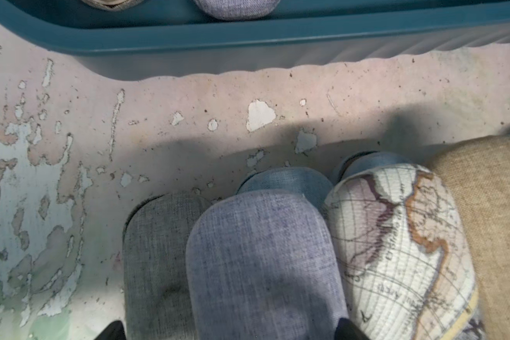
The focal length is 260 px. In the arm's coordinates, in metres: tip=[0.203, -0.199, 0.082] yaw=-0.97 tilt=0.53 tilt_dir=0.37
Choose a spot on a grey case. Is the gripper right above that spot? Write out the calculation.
Grey case: pixel (160, 268)
Going straight down, the gripper lands at: (230, 321)
Offset right in the image: about -0.030 m
Offset up in the image: about 0.007 m
Image right, in the arm's axes = (cos(yaw), sin(yaw)) = (cos(-0.97), sin(-0.97)) = (0.565, -0.825)
Image up, in the arm's axes = (-sin(yaw), cos(yaw)) = (0.825, 0.565)
Move = offset right * image right + offset up * image up = -0.030 * (0.565, -0.825) + 0.007 * (0.825, 0.565) = (-0.011, 0.029) m
Goal = tip + move = (0.203, -0.199) + (-0.011, 0.029) = (0.192, -0.170) m
Length of the move = sqrt((-0.011)^2 + 0.029^2) = 0.031 m
Lined up (within 0.02 m)? 0.031 >= 0.02, so no
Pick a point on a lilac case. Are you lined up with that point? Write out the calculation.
Lilac case: pixel (264, 268)
Going straight down, the gripper lands at: (230, 321)
Offset right in the image: about 0.012 m
Offset up in the image: about 0.019 m
Image right, in the arm's axes = (cos(yaw), sin(yaw)) = (cos(-0.97), sin(-0.97)) = (0.565, -0.825)
Image up, in the arm's axes = (-sin(yaw), cos(yaw)) = (0.825, 0.565)
Move = offset right * image right + offset up * image up = 0.012 * (0.565, -0.825) + 0.019 * (0.825, 0.565) = (0.022, 0.001) m
Goal = tip + move = (0.203, -0.199) + (0.022, 0.001) = (0.225, -0.198) m
Length of the move = sqrt(0.022^2 + 0.001^2) = 0.022 m
Lined up (within 0.02 m)? 0.022 >= 0.02, so no
